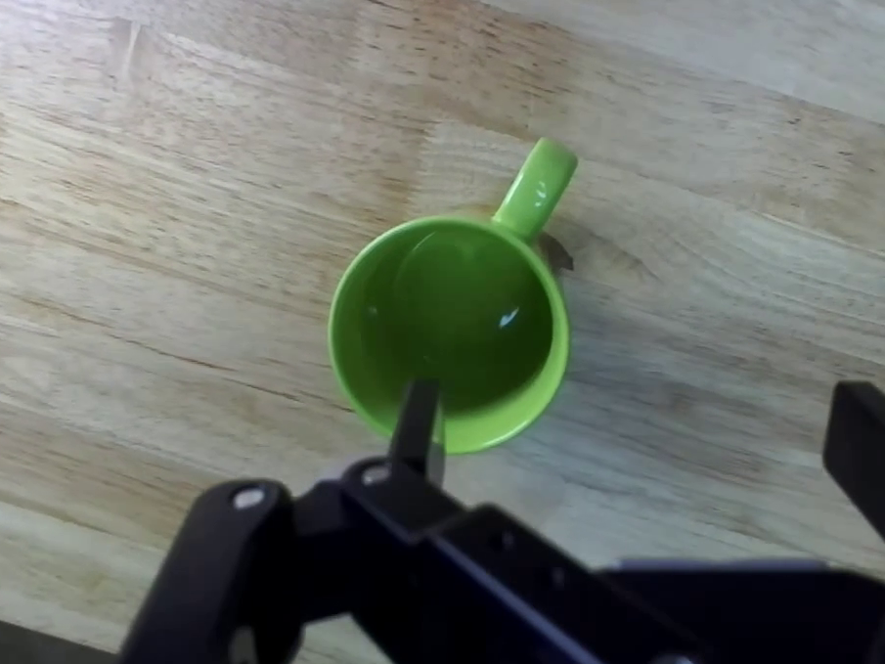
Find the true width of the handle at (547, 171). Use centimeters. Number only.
1.7
